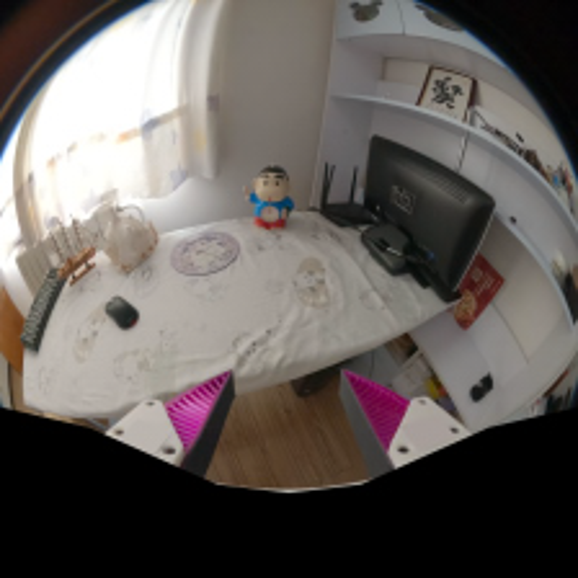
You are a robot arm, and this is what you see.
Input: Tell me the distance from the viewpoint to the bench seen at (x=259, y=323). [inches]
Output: 19.9 inches.
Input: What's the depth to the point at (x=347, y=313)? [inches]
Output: 21.9 inches.
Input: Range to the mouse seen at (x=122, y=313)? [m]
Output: 0.439 metres.
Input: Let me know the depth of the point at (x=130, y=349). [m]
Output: 0.401 metres.
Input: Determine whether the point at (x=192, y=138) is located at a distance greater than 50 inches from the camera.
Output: Nope.
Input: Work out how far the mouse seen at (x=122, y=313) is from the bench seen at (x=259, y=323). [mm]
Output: 349 millimetres.
